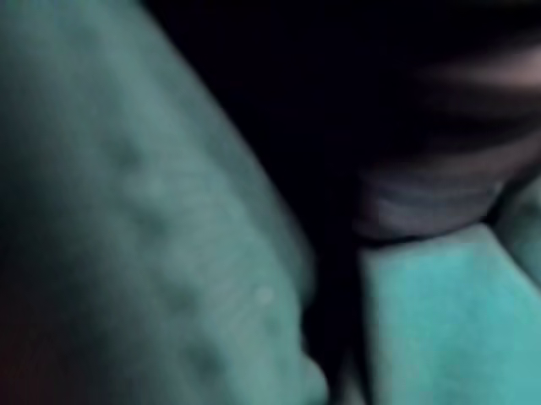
Operator: Find the depth of pixel (75, 182). Roughly is fine.
Robot: 46 mm
Operator: Find the depth of pixel (151, 36). Roughly is fine.
Robot: 55 mm
Operator: Find the depth of pixel (102, 328). Roughly is fine.
Robot: 44 mm
Operator: Find the depth of pixel (120, 302). Roughly is fine.
Robot: 46 mm
Operator: Find the depth of pixel (95, 166). Roughly is fine.
Robot: 47 mm
Operator: Find the depth of pixel (30, 278). Roughly is fine.
Robot: 44 mm
Operator: Does pixel (521, 116) lie beyond 30 mm of the camera?
Robot: Yes
Operator: How far would I have to move to get from pixel (75, 182) to pixel (151, 36) in a straight line? Roughly is fine.
Robot: 34 mm
